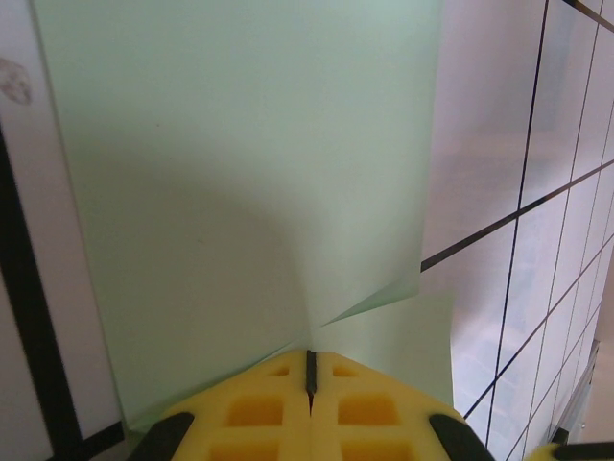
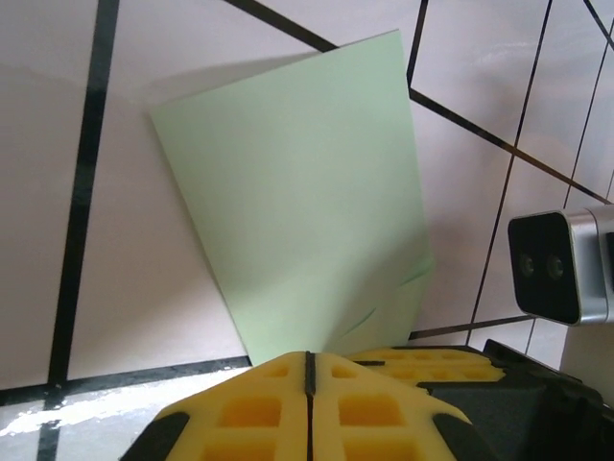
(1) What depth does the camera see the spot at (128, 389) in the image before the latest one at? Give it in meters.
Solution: approximately 0.064 m
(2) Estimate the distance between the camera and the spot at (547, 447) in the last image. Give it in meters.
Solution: approximately 0.124 m
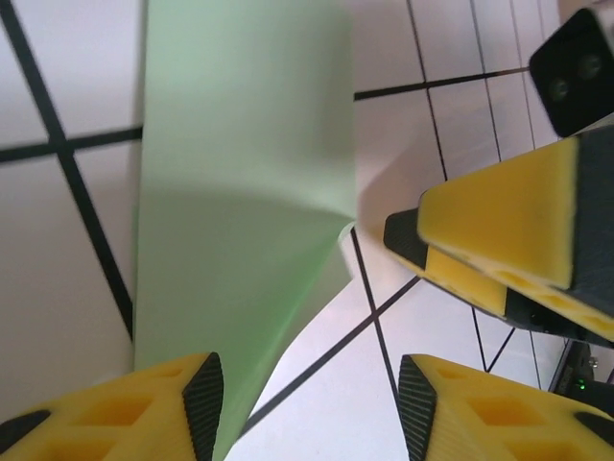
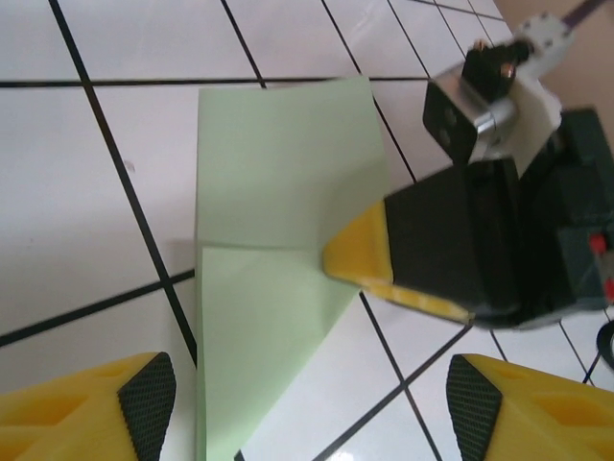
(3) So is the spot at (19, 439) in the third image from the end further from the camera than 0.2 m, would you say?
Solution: nope
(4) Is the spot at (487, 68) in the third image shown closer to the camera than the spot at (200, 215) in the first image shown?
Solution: nope
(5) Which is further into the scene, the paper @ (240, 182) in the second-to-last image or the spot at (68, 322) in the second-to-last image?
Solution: the paper @ (240, 182) in the second-to-last image
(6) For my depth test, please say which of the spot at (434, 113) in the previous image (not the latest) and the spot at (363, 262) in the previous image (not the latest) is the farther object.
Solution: the spot at (434, 113) in the previous image (not the latest)
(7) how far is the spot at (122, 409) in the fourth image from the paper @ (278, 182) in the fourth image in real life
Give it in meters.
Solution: approximately 0.158 m
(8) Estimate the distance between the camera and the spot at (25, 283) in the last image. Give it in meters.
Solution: approximately 0.135 m
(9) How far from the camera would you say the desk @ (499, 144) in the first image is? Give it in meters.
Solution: approximately 0.156 m
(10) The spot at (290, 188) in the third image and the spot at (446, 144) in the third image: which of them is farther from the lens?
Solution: the spot at (446, 144) in the third image
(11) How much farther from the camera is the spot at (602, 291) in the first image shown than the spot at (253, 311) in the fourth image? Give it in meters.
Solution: 0.310 m
